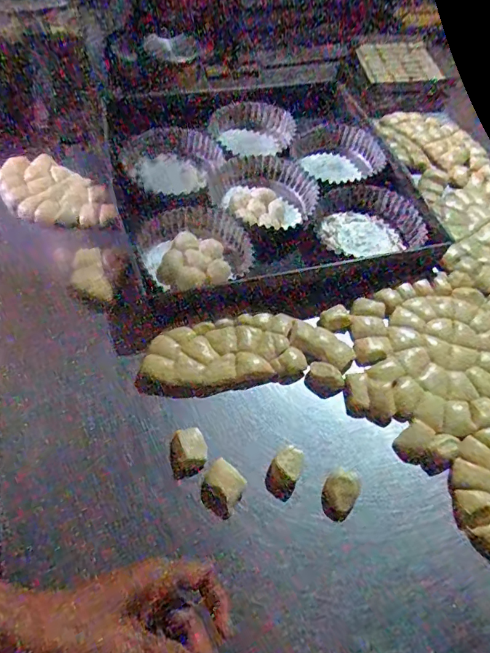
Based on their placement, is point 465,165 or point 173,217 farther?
point 465,165

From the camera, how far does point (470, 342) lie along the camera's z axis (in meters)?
0.61

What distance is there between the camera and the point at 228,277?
0.64m

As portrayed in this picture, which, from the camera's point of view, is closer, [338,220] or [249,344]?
[249,344]

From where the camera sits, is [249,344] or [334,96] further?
[334,96]

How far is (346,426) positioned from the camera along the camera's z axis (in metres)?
0.55

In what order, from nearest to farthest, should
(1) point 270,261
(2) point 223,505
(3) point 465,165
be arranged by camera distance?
1. (2) point 223,505
2. (1) point 270,261
3. (3) point 465,165

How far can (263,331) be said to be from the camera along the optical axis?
60.0 centimetres

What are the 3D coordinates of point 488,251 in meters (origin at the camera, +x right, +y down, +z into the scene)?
(0.384, -0.119, 0.711)

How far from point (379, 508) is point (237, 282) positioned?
33.6 centimetres

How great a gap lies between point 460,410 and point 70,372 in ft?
1.54

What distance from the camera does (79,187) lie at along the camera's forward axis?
28.54 inches

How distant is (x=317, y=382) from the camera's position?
1.889 ft

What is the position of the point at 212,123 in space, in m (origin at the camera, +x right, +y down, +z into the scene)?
(-0.059, -0.374, 0.829)

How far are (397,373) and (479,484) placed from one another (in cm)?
15.4

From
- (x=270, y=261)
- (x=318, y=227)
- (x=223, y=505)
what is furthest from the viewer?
(x=318, y=227)

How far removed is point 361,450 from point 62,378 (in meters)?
0.36

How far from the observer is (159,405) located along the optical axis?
21.28 inches

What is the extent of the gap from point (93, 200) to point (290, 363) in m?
0.41

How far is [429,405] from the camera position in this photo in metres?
0.56

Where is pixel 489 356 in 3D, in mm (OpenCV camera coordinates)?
(325, 40, 599)

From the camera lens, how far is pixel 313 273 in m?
0.64

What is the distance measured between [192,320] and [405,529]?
13.89 inches
